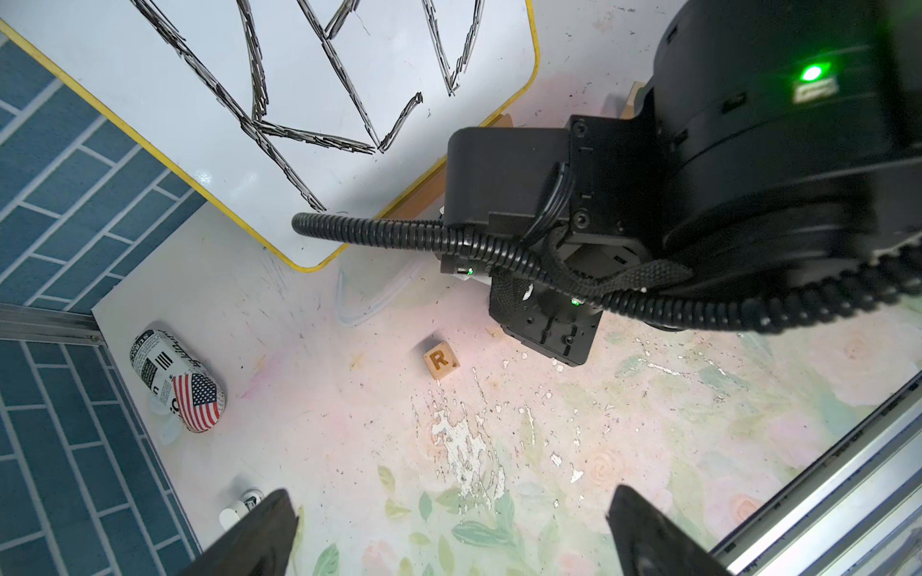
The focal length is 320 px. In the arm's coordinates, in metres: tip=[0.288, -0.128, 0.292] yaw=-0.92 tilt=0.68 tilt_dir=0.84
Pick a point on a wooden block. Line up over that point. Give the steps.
Wooden block: at (440, 358)
Where the gripper would land: (488, 405)
Error right in the picture ≈ -0.050 m
Error up in the picture ≈ 0.048 m
Picture right, in the arm's axes = (cos(yaw), sin(yaw)) = (cos(-0.92), sin(-0.92)) = (0.606, -0.796)
Picture up, in the arm's axes = (-sin(yaw), cos(yaw)) = (0.796, 0.606)
Move = error right × picture right + error up × picture up = -0.050 × (0.606, -0.796) + 0.048 × (0.796, 0.606) = (0.008, 0.069) m
New position = tip + move = (0.288, -0.128) + (0.008, 0.069) = (0.296, -0.059) m
Length of the move = √(0.008² + 0.069²) = 0.069 m
Lined up already (within 0.02 m)? 0.069 ≥ 0.02, so no
